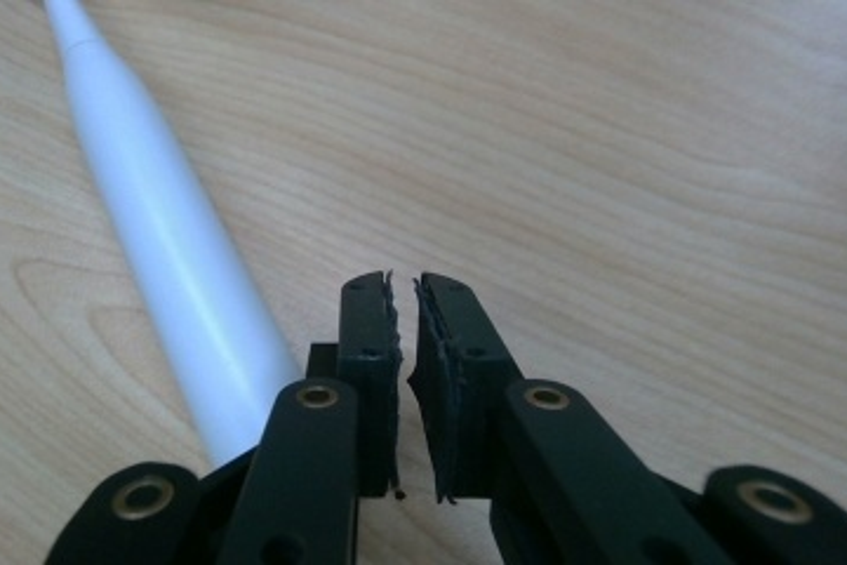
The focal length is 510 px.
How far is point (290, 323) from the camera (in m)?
0.13
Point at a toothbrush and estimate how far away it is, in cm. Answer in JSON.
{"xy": [234, 366], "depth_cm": 9.4}
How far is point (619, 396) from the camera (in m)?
0.12
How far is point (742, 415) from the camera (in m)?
0.12
